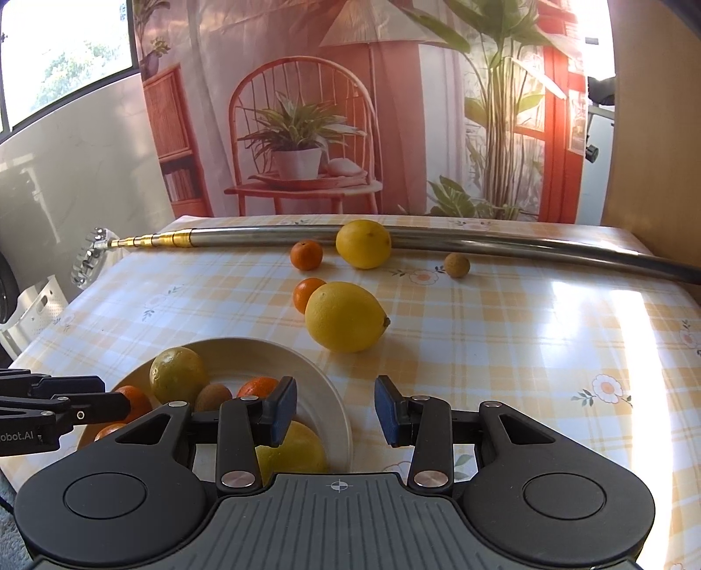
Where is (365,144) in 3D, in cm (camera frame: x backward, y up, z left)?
(-71.8, 39.1, -7.1)

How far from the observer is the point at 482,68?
509 millimetres

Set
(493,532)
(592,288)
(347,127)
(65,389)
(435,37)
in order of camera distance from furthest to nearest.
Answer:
1. (347,127)
2. (435,37)
3. (592,288)
4. (65,389)
5. (493,532)

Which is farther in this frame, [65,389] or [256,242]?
[256,242]

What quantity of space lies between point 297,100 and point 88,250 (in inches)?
24.66

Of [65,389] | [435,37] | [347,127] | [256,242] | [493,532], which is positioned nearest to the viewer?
[493,532]

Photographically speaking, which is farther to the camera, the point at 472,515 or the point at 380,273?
the point at 380,273

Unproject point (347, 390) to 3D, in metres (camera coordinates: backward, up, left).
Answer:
(-0.236, -0.061, -0.009)

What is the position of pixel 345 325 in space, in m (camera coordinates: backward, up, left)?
(-0.239, -0.014, -0.007)

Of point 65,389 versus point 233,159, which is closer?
point 65,389

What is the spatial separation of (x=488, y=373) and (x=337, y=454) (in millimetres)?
132

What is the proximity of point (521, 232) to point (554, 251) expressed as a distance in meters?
0.097

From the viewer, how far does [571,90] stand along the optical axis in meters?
0.451

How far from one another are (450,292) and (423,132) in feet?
1.701

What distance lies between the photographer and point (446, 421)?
81 millimetres

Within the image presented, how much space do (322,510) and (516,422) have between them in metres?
0.058

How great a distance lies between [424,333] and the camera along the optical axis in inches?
10.78

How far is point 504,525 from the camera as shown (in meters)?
0.041

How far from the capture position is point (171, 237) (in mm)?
488

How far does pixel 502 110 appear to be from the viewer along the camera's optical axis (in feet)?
1.798

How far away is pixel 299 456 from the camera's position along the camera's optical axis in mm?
149

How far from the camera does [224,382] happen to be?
0.243 m

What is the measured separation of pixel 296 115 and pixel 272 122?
73 mm
